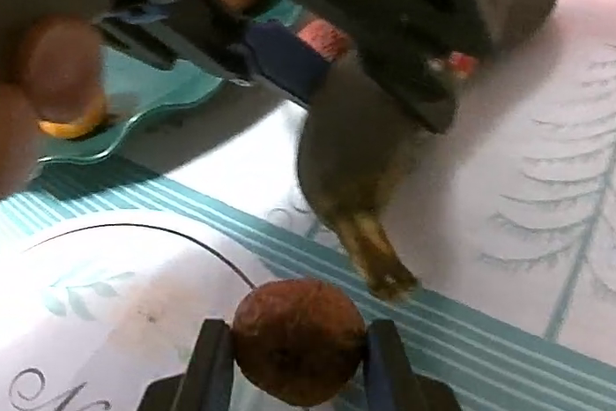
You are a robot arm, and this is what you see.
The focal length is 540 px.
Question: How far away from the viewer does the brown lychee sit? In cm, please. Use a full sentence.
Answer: The depth of the brown lychee is 11.2 centimetres.

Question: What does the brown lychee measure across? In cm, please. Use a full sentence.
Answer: Width-wise, the brown lychee comes in at 3.0 centimetres.

